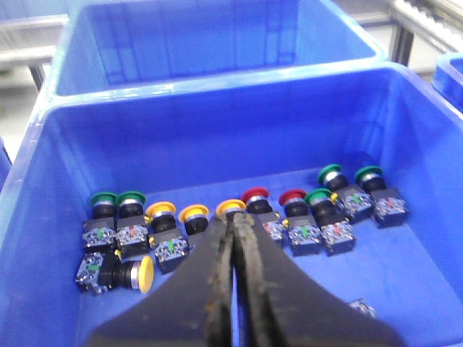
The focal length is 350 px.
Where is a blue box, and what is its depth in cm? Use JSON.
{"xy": [129, 45], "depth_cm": 67.5}
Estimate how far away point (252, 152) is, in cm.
48.0
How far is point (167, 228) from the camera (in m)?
0.420
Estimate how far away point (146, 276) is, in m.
0.378
